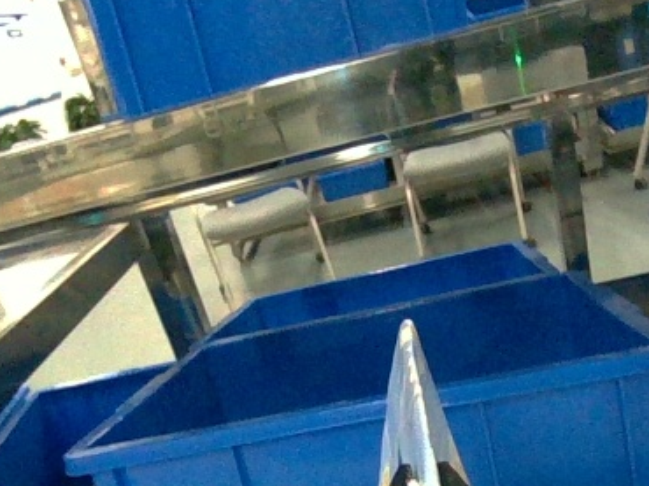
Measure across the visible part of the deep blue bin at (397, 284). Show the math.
True size ≈ 47.6 cm
Endpoints: (223, 321), (541, 255)
Apparent size = sqrt((541 - 223)^2 + (321 - 255)^2) = 325 px
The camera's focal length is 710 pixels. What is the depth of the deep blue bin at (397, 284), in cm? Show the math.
Distance = focal length * true size / apparent size = 710 * 47.6 / 325 = 104.0 cm
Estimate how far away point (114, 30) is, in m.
0.641
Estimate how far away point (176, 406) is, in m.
0.763
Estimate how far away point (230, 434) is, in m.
0.530
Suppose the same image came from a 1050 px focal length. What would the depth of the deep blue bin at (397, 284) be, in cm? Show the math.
Distance = focal length * true size / apparent size = 1050 * 47.6 / 325 = 153.8 cm
